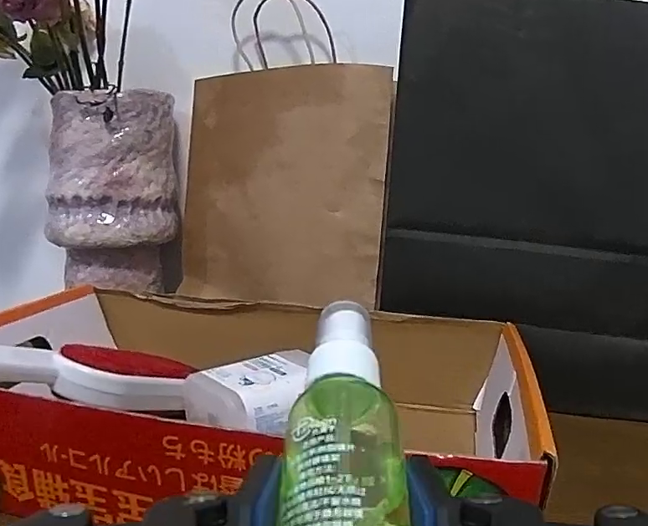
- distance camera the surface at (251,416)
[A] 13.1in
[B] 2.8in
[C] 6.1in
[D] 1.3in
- [A] 13.1in
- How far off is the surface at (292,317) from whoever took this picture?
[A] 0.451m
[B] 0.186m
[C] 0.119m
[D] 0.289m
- [A] 0.451m
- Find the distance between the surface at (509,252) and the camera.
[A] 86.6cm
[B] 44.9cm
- [B] 44.9cm
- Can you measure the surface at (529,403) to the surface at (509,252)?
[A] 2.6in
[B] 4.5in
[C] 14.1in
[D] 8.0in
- [D] 8.0in
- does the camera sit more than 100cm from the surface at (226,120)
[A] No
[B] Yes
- [A] No
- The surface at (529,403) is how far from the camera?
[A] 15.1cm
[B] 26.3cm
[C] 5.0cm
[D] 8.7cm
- [B] 26.3cm
